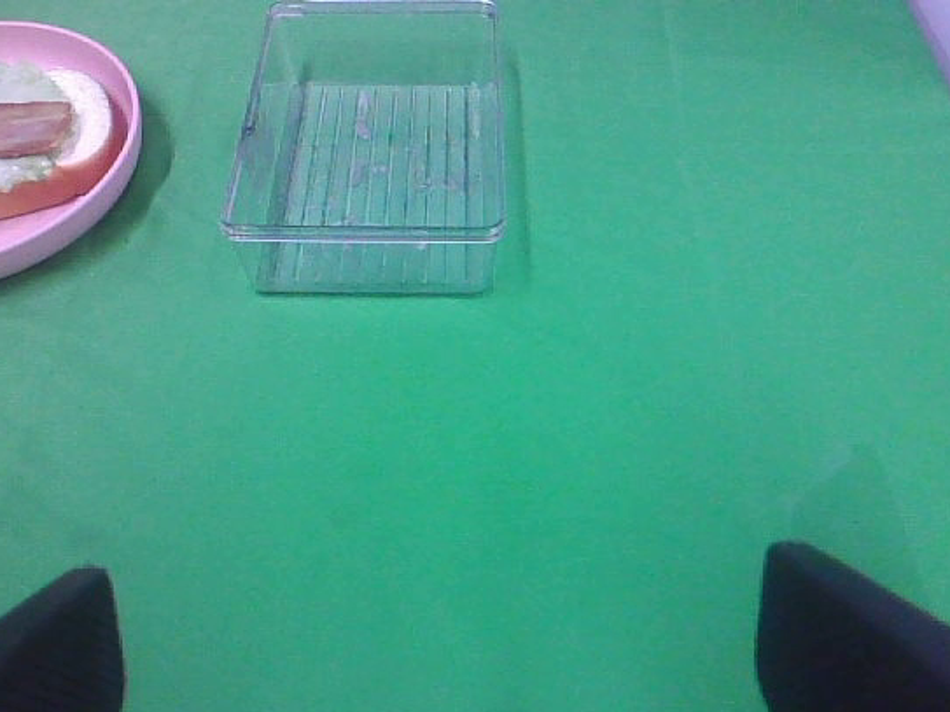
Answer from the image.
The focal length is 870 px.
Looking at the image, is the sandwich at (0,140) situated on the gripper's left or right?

left

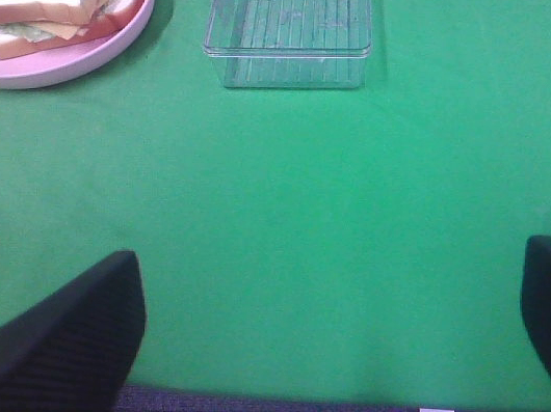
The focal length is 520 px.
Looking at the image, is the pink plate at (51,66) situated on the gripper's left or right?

left

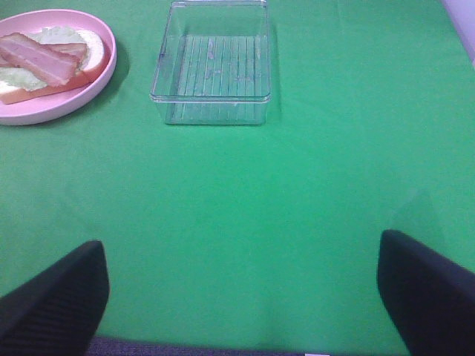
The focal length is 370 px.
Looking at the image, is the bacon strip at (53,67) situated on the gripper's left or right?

left

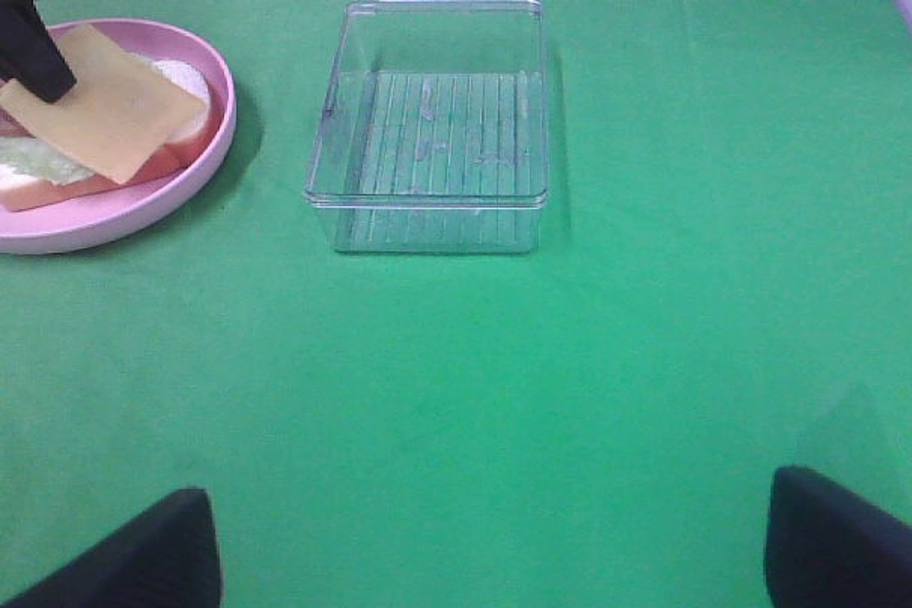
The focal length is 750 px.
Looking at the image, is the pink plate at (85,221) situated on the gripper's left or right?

left

